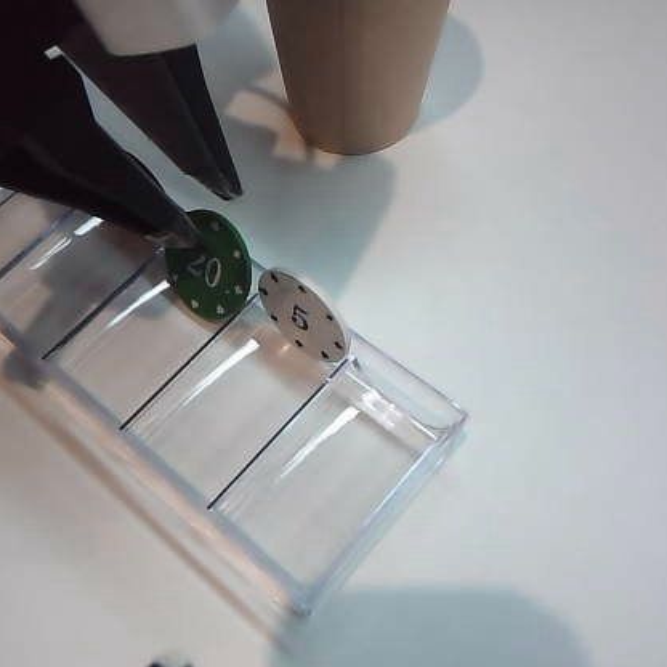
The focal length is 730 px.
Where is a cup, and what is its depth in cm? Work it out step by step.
Pixel: (355, 56)
Opposite edges: (284, 76), (427, 76)
Apparent span = 427 − 284 = 143 px
Actual span ≈ 5.2 cm
Distance from the camera = focal length × actual span / apparent span = 730 × 5.2 / 143 = 26.5 cm
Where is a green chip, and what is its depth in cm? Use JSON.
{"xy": [209, 273], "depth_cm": 25.7}
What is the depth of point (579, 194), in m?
0.273
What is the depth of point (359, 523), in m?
0.231
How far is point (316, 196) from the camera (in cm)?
28.7
